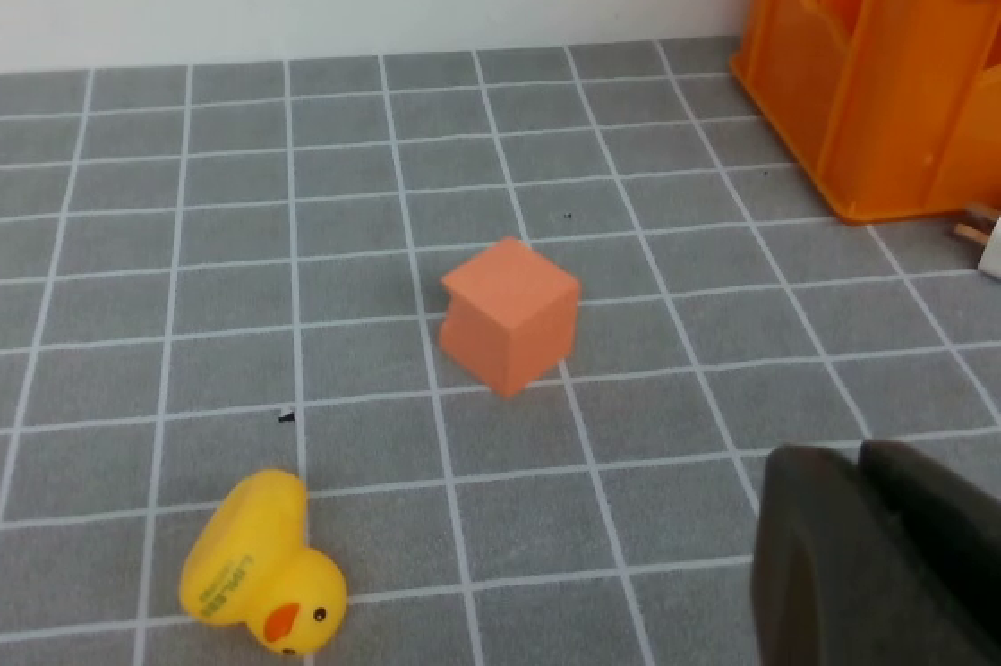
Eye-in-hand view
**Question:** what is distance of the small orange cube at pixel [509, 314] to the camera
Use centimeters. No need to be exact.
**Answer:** roughly 38 cm

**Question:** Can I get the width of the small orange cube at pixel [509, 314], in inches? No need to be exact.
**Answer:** roughly 2 in

